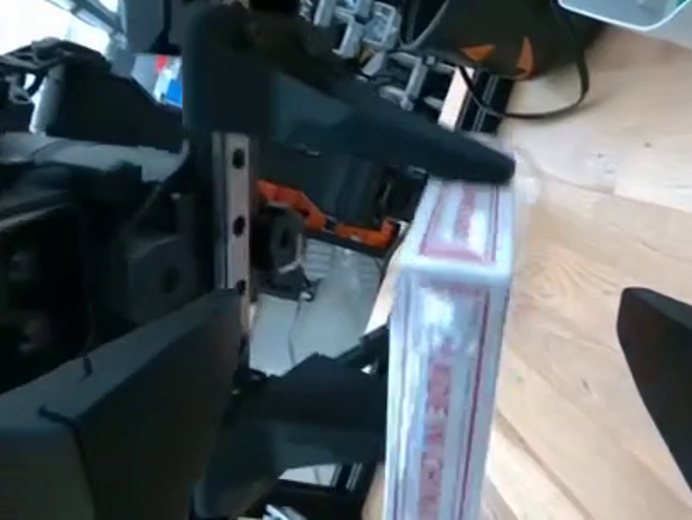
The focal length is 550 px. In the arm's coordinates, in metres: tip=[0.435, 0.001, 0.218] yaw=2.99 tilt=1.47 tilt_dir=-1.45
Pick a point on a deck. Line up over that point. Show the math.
Deck: pixel (445, 335)
Going straight down, the gripper lands: right of the image
Gap right in the image ≈ 0.012 m (as if seen from straight overhead; perspective puts the point's pixel left of the landing spot)
Gap up in the image ≈ -0.017 m
Image right, in the arm's axes = (cos(yaw), sin(yaw)) = (cos(2.99), sin(2.99)) = (-0.989, 0.151)
Image up, in the arm's axes = (-sin(yaw), cos(yaw)) = (-0.151, -0.989)
Move = gap right × image right + gap up × image up = 0.012 × (-0.989, 0.151) + (-0.017) × (-0.151, -0.989) = (-0.009, 0.019) m
Goal = tip + move = (0.435, 0.001) + (-0.009, 0.019) = (0.426, 0.020) m
Length of the move = √((-0.009)² + 0.019²) = 0.021 m
Already lined up (within 0.02 m)? 0.021 ≥ 0.02, so no
